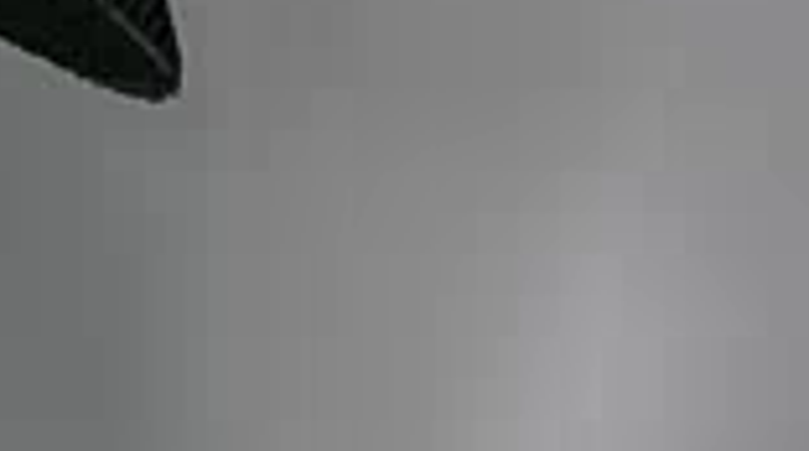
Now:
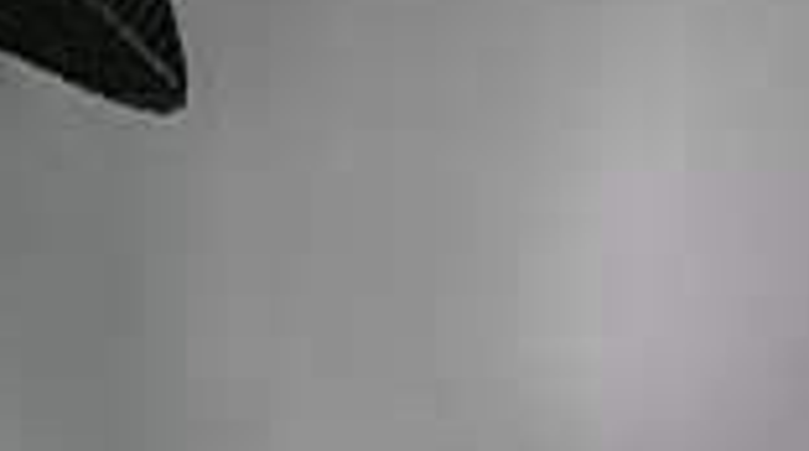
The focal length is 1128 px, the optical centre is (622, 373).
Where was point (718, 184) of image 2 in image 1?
out of view
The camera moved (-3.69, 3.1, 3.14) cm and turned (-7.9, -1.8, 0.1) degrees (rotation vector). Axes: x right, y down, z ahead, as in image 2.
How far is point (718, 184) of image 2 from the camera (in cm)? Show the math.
Match in image 1: out of view, so can't triangulate
Estimated depth ≈ 28.8 cm
